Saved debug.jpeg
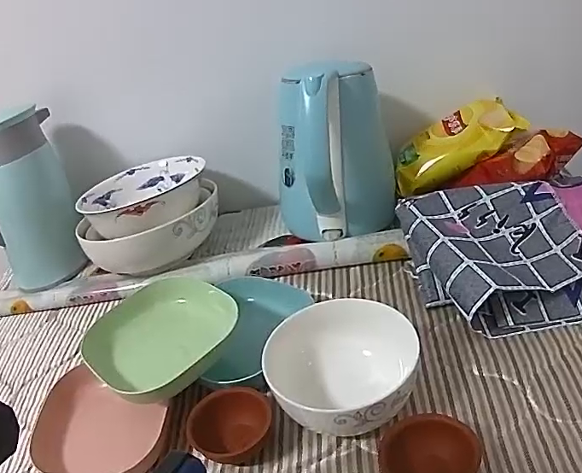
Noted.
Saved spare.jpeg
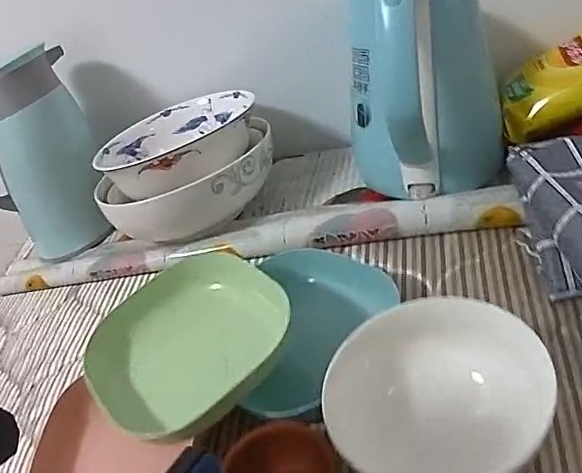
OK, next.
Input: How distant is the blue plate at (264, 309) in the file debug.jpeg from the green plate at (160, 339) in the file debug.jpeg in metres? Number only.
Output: 0.115
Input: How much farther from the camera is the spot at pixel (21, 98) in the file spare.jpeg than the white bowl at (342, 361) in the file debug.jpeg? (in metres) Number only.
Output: 0.074
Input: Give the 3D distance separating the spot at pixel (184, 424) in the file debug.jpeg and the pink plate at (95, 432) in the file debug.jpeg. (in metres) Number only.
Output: 0.092
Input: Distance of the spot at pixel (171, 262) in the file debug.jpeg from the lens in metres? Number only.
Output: 0.635
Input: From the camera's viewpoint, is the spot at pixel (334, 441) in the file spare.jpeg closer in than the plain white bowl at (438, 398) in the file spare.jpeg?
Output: yes
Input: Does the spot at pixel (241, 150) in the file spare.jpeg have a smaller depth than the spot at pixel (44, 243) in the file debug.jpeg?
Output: yes
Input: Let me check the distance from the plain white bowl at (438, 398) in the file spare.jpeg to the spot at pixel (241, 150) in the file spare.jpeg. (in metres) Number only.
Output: 0.322
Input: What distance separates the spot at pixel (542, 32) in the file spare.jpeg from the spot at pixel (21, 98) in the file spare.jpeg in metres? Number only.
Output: 0.569
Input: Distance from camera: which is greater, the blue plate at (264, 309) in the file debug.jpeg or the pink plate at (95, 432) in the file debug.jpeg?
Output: blue plate
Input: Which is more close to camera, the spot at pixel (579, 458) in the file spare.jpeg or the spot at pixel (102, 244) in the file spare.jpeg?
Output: spot at pixel (579, 458) in the file spare.jpeg
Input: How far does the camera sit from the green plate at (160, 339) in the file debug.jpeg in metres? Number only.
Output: 0.492
